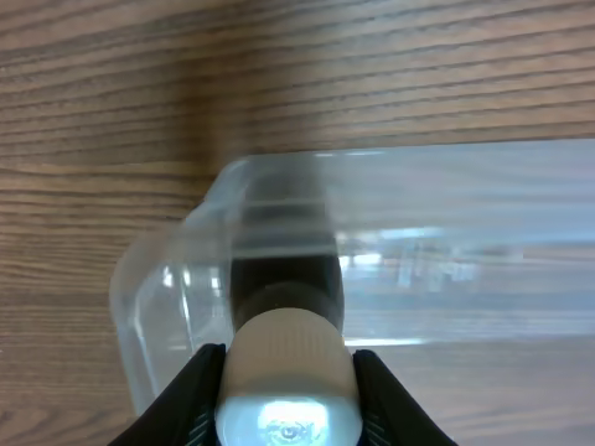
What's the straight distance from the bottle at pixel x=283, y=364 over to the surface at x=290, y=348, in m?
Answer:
0.004
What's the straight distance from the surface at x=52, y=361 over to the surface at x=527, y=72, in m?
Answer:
0.290
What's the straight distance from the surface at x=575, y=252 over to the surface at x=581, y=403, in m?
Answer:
0.120
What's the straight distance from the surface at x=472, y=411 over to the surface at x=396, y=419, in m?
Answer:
0.240
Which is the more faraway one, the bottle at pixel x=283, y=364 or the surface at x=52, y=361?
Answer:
surface at x=52, y=361
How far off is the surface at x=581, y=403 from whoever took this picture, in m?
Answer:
0.262
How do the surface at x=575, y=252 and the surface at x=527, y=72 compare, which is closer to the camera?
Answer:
surface at x=527, y=72
